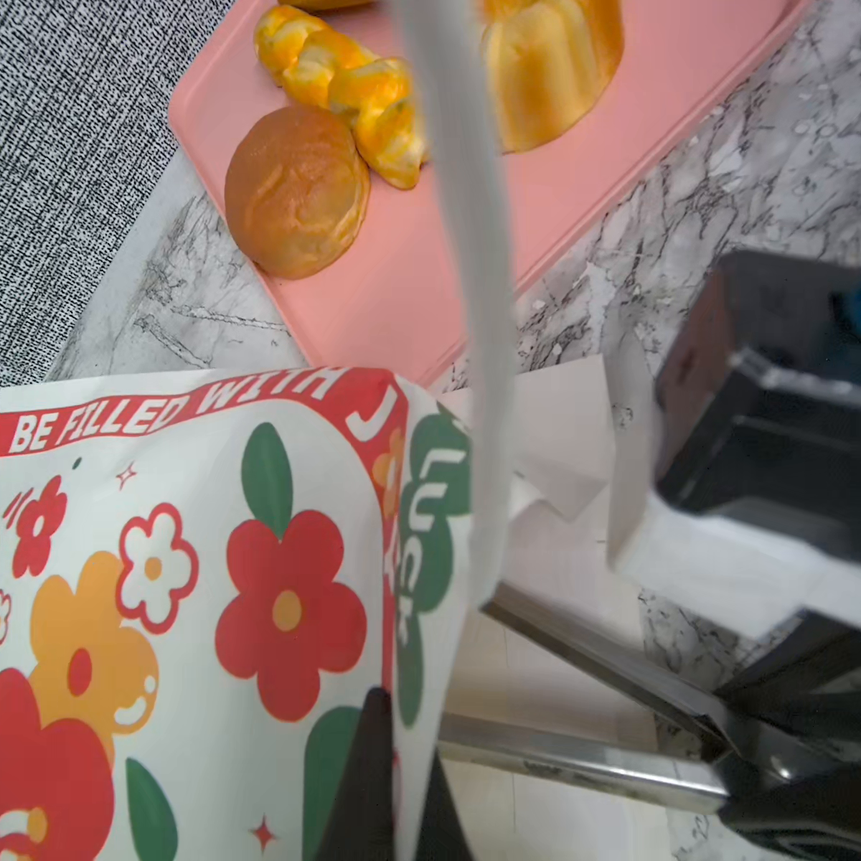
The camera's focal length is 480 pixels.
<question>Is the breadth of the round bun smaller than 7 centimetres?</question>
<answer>no</answer>
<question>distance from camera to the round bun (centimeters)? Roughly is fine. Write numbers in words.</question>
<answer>twenty-six centimetres</answer>
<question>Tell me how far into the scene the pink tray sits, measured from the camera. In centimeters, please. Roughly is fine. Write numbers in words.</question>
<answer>twenty-seven centimetres</answer>
